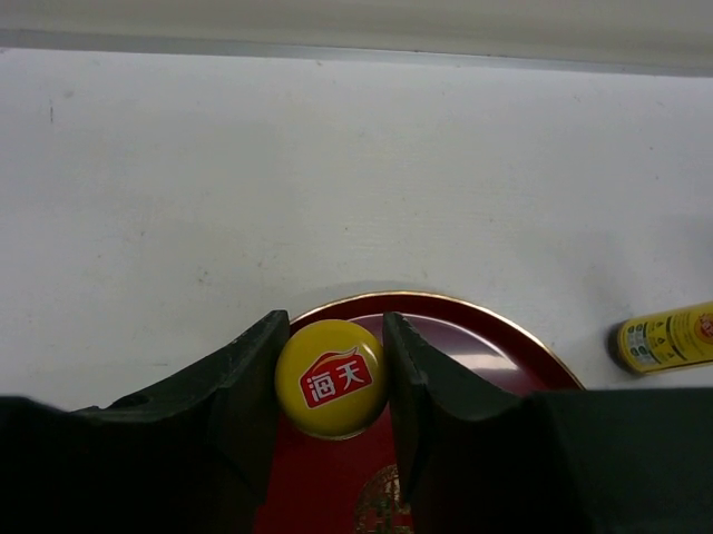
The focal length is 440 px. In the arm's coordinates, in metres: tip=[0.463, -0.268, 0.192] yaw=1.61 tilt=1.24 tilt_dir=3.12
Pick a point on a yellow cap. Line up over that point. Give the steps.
Yellow cap: pixel (330, 373)
Where the gripper would land: (307, 380)
Gap right in the image ≈ -0.005 m (measured in the arm's xy plane; from this camera angle, the point appears right of the landing spot)
Gap up in the image ≈ -0.022 m
Image right, in the arm's axes = (cos(yaw), sin(yaw)) = (cos(1.61), sin(1.61)) = (-0.039, 0.999)
Image up, in the arm's axes = (-sin(yaw), cos(yaw)) = (-0.999, -0.039)
Move = gap right · image right + gap up · image up = -0.005 · (-0.039, 0.999) + (-0.022) · (-0.999, -0.039) = (0.022, -0.004) m
New position = tip + move = (0.463, -0.268) + (0.022, -0.004) = (0.485, -0.272) m
Distance to move = √(0.022² + (-0.004)²) = 0.022 m
Lined up already (within 0.02 m)? 0.022 ≥ 0.02, so no
